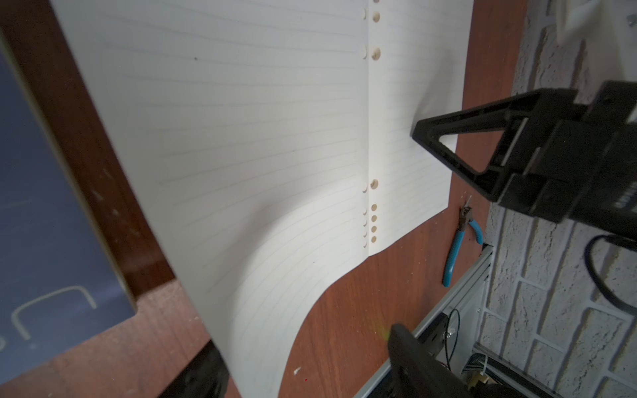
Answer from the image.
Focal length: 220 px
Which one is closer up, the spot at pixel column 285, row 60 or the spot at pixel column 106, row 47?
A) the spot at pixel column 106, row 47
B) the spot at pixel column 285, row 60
A) the spot at pixel column 106, row 47
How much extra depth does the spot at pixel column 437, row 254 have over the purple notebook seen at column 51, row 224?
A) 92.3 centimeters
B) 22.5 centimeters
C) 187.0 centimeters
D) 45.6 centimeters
B) 22.5 centimeters
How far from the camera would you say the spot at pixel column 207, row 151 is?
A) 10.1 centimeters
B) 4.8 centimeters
A) 10.1 centimeters
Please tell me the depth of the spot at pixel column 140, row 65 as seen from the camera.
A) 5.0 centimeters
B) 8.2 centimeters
B) 8.2 centimeters
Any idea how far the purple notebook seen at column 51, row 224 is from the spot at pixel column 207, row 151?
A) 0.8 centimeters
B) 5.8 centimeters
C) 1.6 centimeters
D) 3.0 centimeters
B) 5.8 centimeters
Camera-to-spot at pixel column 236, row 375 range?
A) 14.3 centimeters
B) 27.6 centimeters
A) 14.3 centimeters
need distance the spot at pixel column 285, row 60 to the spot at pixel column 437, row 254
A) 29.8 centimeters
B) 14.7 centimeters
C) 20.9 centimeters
A) 29.8 centimeters
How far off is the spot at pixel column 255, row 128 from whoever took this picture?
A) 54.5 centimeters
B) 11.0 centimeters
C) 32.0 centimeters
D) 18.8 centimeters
B) 11.0 centimeters
